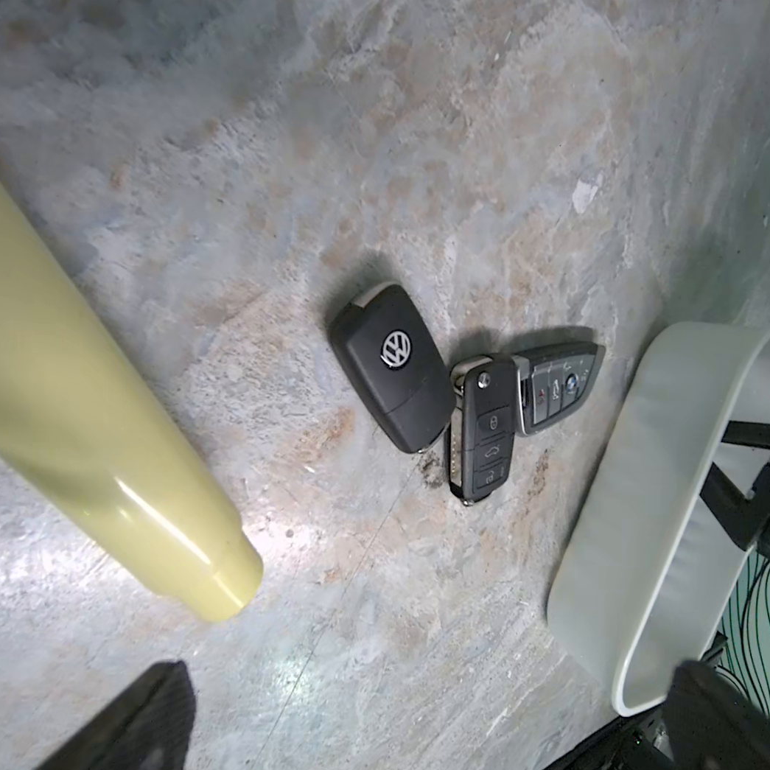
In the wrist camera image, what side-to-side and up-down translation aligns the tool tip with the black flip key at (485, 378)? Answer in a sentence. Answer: I'd say 0.026 m to the right and 0.002 m up.
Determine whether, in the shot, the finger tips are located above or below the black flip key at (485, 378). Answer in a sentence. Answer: In the shot, the finger tips are below the black flip key at (485, 378).
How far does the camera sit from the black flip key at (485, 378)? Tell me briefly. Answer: 0.209 m.
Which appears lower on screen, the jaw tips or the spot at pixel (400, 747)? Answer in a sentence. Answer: The spot at pixel (400, 747) is lower in the image.
